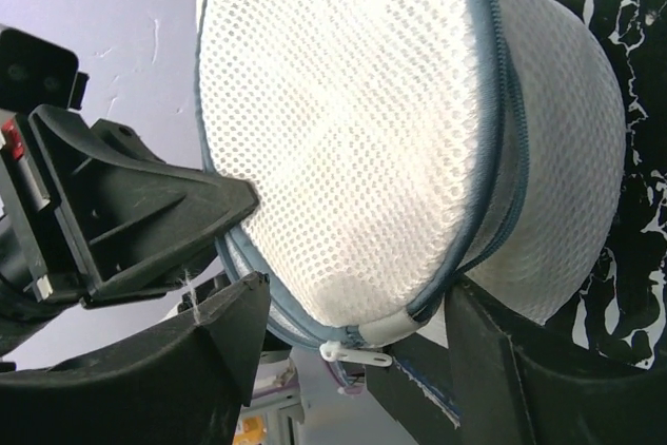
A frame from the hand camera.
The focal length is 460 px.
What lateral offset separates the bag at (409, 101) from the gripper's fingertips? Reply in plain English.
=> 17 mm right, roughly.
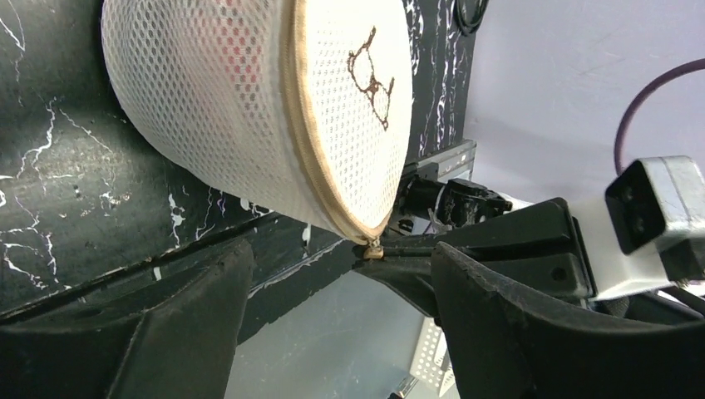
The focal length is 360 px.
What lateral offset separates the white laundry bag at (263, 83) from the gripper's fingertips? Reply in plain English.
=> 32 mm left, roughly.
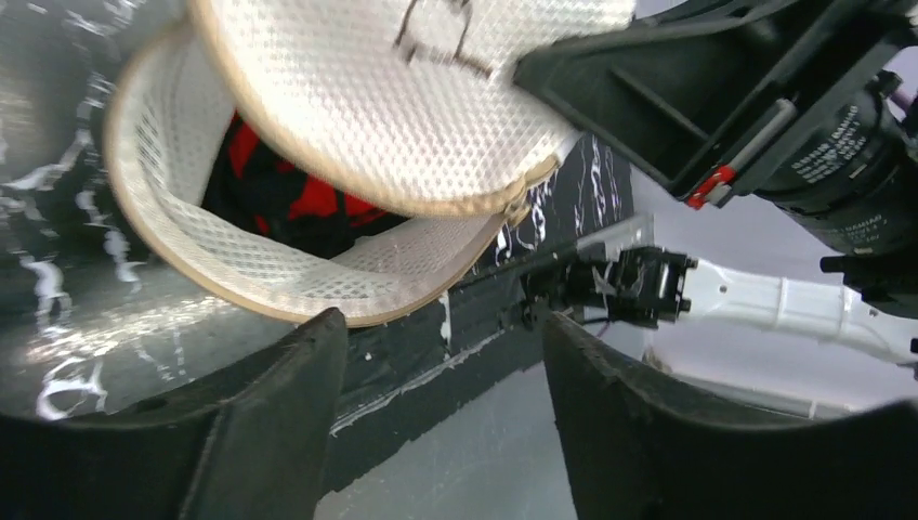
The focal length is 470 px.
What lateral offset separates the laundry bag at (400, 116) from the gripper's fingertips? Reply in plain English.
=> 16 mm left, roughly.
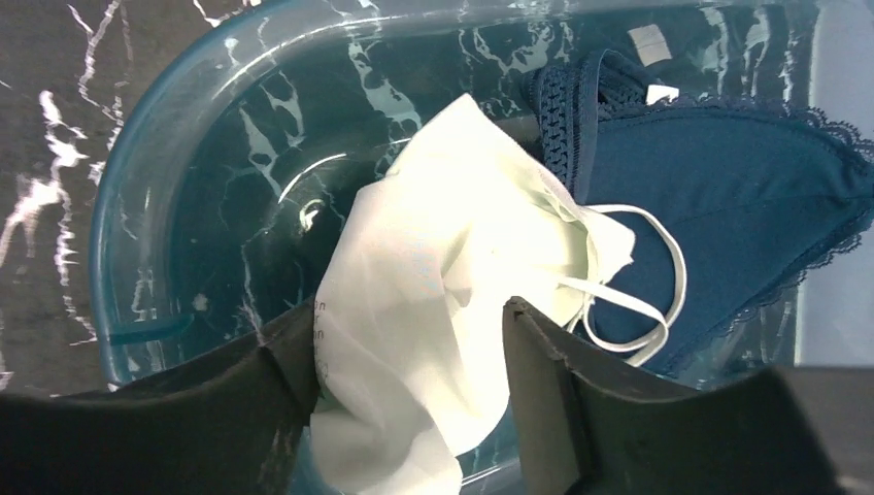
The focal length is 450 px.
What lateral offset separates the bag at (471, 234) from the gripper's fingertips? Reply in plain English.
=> 19 mm right, roughly.
